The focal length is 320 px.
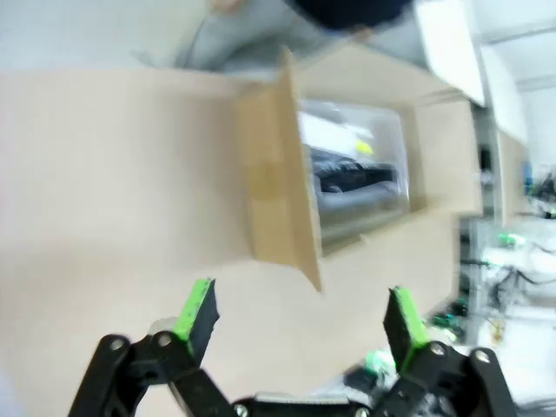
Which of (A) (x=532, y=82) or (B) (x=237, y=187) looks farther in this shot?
(A) (x=532, y=82)

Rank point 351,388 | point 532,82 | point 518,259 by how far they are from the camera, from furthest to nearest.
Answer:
point 532,82, point 518,259, point 351,388

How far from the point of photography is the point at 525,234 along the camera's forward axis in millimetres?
1985

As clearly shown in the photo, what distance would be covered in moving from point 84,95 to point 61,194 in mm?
134

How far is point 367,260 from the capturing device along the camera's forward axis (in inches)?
26.09

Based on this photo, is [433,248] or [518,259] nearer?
[433,248]

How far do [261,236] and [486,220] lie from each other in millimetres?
1670

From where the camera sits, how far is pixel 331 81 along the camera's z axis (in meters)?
0.433

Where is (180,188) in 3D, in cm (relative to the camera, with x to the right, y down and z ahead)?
(-13.8, -3.6, 42.7)

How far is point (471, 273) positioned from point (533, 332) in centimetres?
61.2

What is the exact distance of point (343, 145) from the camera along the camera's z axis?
49.9 cm

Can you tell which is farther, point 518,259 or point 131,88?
point 518,259

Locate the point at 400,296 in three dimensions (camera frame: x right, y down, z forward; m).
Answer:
(0.052, 0.035, 0.123)

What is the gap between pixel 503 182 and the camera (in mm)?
1407

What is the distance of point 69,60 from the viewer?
985 mm

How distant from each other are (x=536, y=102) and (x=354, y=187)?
3.115 meters

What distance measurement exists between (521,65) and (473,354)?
3257mm

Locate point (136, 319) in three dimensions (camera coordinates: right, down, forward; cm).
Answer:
(-19.3, 14.4, 38.3)

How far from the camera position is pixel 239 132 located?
47.9 centimetres

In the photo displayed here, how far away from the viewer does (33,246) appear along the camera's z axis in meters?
0.307

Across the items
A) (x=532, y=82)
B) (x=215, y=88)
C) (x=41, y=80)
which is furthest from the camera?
(x=532, y=82)

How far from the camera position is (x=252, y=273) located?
494 mm

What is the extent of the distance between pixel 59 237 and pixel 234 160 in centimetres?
27.7
